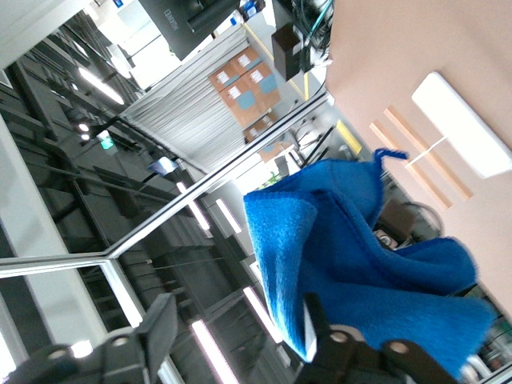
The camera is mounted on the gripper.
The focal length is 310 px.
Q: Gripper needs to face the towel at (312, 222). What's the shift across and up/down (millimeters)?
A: Right by 40 mm, then up by 44 mm.
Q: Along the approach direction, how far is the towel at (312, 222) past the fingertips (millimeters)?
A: 8 mm.
